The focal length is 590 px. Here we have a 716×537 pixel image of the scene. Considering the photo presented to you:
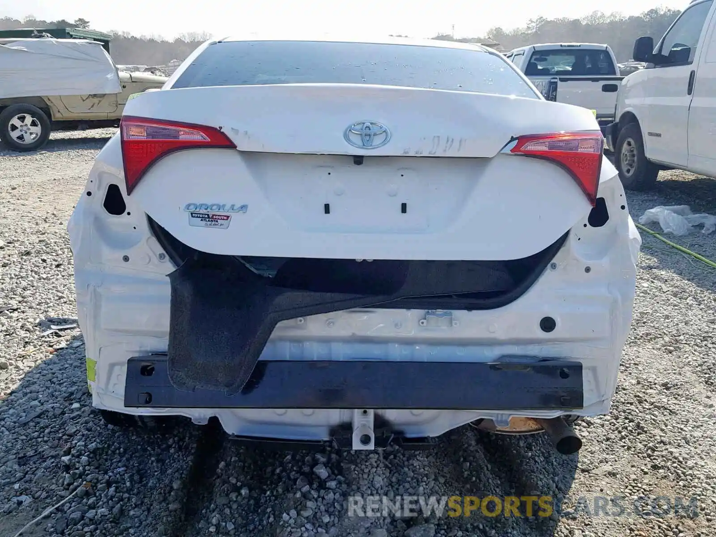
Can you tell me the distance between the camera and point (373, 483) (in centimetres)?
244

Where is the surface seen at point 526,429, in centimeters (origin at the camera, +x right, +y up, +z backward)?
(66, -63, -232)

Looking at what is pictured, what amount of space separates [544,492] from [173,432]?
1641 millimetres

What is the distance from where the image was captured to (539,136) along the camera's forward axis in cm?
198

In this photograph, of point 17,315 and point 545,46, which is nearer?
point 17,315

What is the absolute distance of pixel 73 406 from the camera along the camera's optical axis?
2.94 m

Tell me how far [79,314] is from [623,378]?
2.83m

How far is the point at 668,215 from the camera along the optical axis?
21.0ft

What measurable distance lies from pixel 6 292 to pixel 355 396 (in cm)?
360

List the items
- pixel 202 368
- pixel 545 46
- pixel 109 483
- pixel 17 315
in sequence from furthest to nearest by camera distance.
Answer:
pixel 545 46, pixel 17 315, pixel 109 483, pixel 202 368

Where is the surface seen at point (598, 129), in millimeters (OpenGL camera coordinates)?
(838, 485, -2070)

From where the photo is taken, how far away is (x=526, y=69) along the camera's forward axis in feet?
34.6

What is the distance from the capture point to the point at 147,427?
2.54 metres

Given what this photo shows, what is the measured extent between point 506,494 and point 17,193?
8.00 metres

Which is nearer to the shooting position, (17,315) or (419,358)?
(419,358)

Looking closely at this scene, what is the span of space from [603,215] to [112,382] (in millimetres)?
1843

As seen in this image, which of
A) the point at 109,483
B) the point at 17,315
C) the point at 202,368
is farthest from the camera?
the point at 17,315

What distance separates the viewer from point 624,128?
8.09 meters

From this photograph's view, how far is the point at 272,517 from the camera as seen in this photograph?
88.4 inches

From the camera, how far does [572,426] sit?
2.70 meters

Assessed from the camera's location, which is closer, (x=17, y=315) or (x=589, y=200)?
(x=589, y=200)

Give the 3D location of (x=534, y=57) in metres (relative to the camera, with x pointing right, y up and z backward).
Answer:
(3.17, 3.79, -10.70)

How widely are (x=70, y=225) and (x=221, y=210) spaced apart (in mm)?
595
